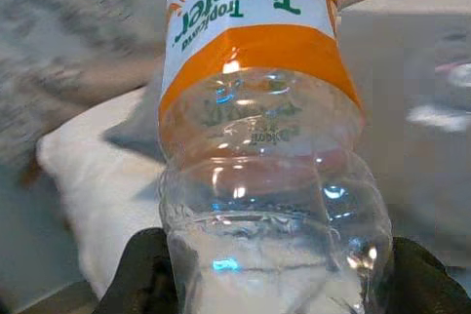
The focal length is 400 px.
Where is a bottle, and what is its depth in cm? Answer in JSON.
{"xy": [274, 216], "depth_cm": 7.5}
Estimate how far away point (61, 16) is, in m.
0.76
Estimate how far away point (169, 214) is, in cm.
8.0
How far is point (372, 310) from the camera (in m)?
0.08
